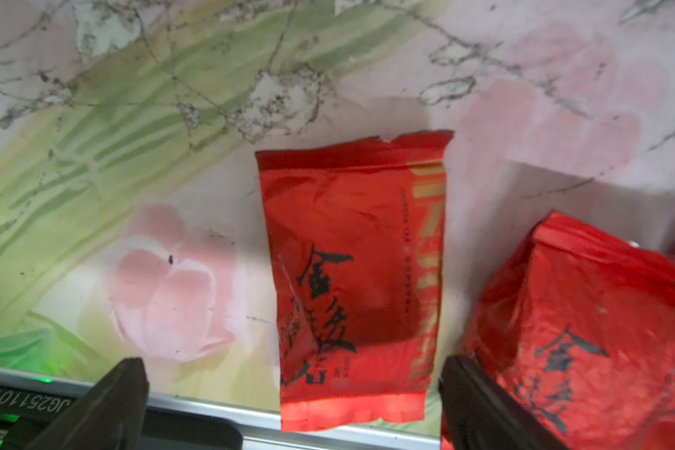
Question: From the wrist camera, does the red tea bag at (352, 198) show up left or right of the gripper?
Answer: Looks like right.

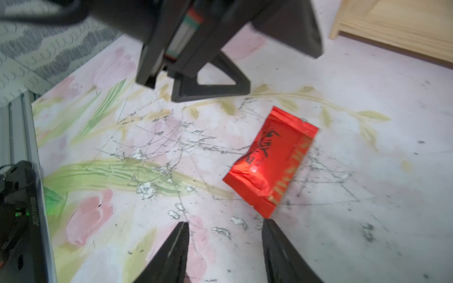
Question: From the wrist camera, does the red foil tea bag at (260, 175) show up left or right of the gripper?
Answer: Looks like right.

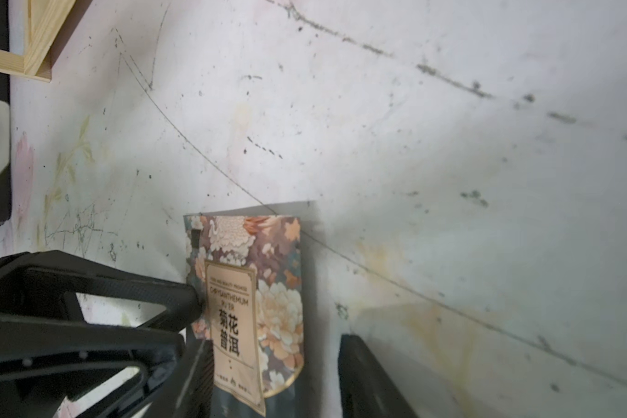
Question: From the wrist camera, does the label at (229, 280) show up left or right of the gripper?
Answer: Looks like left.

